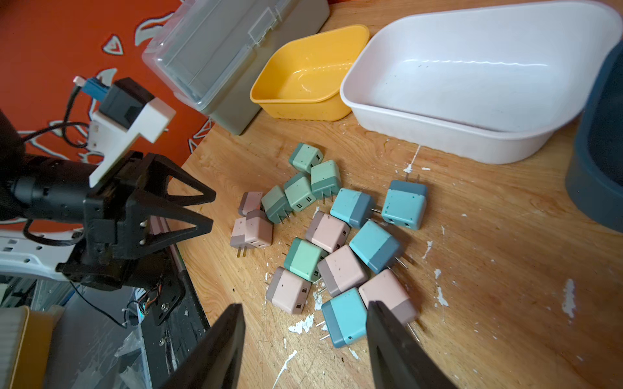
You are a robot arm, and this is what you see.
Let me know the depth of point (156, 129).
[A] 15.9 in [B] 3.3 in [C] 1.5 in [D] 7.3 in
[D] 7.3 in
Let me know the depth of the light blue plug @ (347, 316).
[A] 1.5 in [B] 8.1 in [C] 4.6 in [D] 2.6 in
[B] 8.1 in
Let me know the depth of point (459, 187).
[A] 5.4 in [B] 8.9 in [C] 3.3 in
[B] 8.9 in
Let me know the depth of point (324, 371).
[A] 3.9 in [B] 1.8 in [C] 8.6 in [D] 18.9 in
[C] 8.6 in
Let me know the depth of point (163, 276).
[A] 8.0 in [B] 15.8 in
[B] 15.8 in
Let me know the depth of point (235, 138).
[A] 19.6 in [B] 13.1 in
[A] 19.6 in
